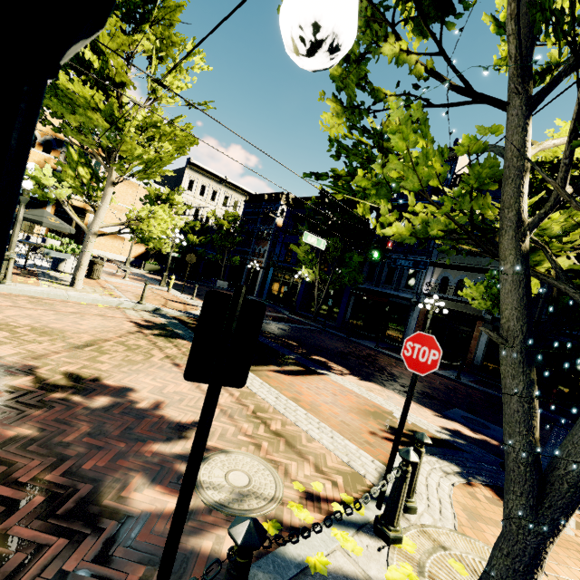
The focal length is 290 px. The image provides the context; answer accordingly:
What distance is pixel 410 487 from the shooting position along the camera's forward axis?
131 inches

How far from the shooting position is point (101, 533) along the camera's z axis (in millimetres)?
2297

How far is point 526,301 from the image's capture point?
7.82ft

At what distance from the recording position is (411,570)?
254cm

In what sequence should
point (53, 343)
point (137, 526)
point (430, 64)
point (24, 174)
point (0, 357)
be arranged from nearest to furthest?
point (24, 174) < point (137, 526) < point (430, 64) < point (0, 357) < point (53, 343)

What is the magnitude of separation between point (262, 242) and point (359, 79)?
100 feet

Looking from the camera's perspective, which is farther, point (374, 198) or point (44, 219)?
point (44, 219)

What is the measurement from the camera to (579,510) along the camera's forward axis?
462cm

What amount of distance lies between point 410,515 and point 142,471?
2.98 m

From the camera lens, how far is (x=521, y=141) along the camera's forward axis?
101 inches

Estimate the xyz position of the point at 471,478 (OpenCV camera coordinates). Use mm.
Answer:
(2957, 3060, 4719)

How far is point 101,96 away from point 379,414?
36.0 feet

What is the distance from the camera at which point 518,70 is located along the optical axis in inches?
98.8

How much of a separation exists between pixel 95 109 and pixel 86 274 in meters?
9.09

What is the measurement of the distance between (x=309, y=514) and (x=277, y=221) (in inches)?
1221

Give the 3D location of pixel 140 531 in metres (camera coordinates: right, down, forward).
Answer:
(-1.23, 1.99, 2.39)

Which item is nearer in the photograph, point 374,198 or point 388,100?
point 374,198

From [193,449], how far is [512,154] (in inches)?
135

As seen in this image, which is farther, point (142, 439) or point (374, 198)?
point (142, 439)

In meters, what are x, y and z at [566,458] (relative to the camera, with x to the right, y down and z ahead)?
(2.06, 1.25, 2.16)

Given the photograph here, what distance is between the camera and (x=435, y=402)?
8.87 metres

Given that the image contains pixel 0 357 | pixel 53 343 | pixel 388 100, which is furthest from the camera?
pixel 53 343

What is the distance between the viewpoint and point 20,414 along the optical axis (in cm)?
339
